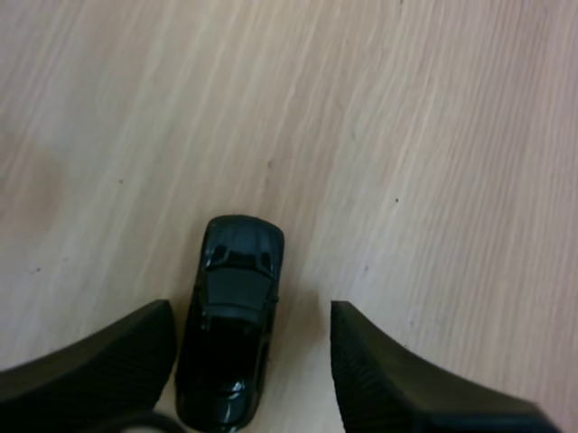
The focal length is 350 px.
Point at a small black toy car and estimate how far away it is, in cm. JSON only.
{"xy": [233, 308], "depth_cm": 10.7}
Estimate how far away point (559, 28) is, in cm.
16.3
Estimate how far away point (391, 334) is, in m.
0.137
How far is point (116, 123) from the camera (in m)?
0.126
